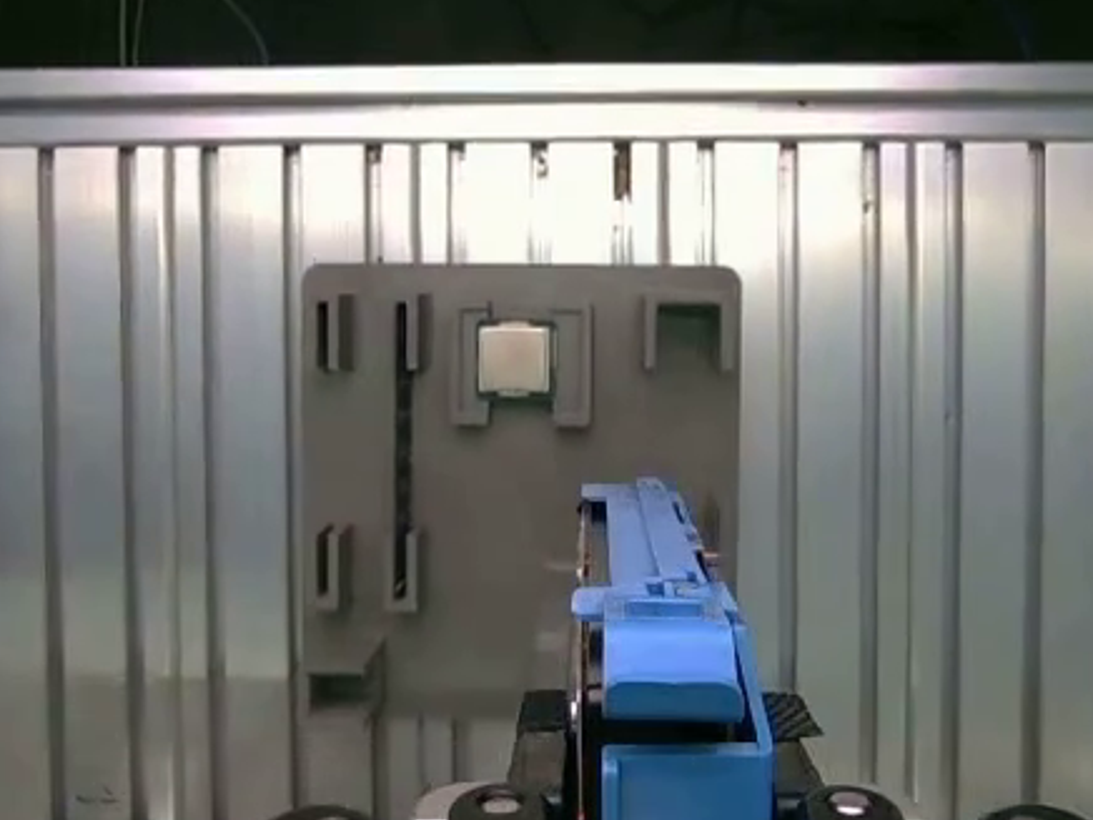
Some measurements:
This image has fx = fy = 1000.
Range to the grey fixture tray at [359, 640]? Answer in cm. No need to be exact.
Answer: About 47 centimeters
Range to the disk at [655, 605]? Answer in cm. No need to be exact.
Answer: About 14 centimeters
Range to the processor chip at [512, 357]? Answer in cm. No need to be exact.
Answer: About 46 centimeters
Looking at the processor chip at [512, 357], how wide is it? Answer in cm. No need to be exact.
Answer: About 3 centimeters
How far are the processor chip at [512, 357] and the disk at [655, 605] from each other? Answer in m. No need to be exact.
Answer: About 0.33 meters
